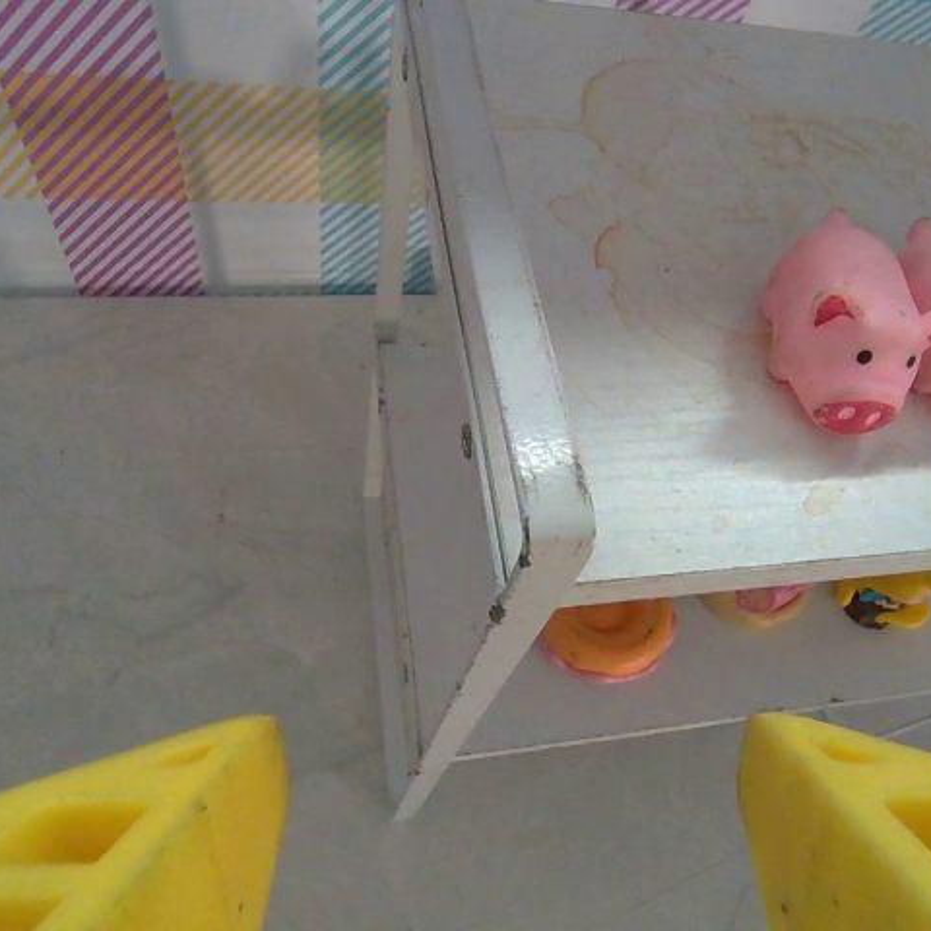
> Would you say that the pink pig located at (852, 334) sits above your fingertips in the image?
Yes.
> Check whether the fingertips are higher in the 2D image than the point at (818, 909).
Yes.
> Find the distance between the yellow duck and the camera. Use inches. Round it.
13 inches.
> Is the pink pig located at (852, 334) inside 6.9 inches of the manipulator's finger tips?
Yes.
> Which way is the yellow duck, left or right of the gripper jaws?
Right.
